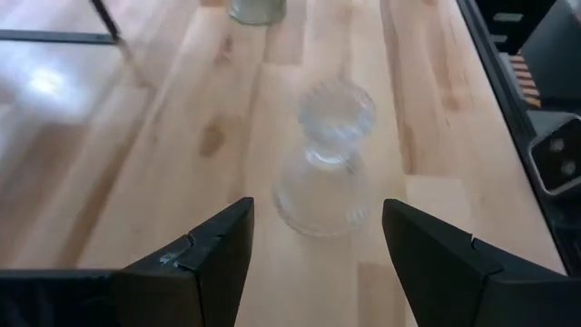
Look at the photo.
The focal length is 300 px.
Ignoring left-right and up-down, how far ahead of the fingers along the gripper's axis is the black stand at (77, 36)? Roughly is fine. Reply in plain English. Roughly 27 cm.
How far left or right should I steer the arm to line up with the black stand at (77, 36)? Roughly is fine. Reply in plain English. Best guess: 26 cm to the left.
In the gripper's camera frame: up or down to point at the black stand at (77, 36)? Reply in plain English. I'd say up.
